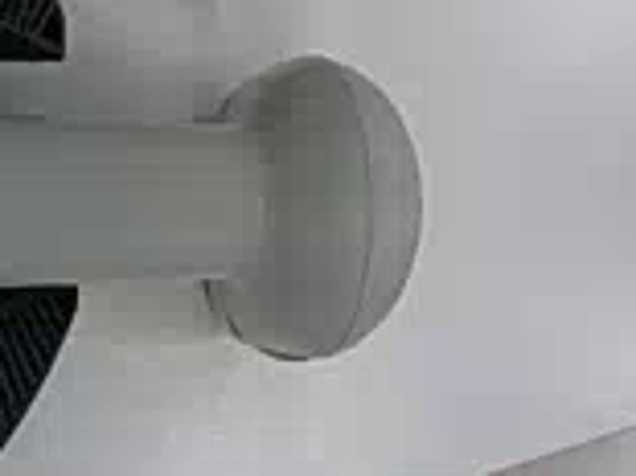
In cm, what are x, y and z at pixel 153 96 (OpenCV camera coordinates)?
(-4.3, -3.8, 23.5)

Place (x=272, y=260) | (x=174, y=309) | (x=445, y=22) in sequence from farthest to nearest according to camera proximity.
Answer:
(x=445, y=22)
(x=174, y=309)
(x=272, y=260)

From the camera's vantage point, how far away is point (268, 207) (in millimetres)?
170

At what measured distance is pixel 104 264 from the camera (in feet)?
0.512

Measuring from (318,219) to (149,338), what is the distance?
0.268 feet

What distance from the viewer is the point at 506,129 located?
0.348 meters

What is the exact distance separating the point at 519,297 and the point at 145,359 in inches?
6.65

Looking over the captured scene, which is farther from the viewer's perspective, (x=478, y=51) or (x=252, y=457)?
(x=478, y=51)

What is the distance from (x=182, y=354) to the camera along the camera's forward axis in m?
0.238

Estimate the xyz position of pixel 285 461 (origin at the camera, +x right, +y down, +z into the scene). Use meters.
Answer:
(-0.009, 0.064, 0.262)

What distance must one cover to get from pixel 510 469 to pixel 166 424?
234mm

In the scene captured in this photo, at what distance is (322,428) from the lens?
0.272 metres

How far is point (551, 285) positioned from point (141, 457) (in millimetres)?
199

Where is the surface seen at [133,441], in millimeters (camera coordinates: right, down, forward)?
(-46, 50, 228)

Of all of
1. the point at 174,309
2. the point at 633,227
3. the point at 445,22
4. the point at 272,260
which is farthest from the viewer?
the point at 633,227

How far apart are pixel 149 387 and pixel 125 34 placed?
91mm

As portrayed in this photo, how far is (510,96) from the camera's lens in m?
0.353

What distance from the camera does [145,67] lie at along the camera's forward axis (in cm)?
23.4

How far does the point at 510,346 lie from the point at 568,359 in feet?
0.140

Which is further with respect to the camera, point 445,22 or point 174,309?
point 445,22

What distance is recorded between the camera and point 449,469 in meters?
0.311

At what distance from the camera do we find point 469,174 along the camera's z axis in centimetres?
33.1

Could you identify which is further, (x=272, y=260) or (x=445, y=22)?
(x=445, y=22)
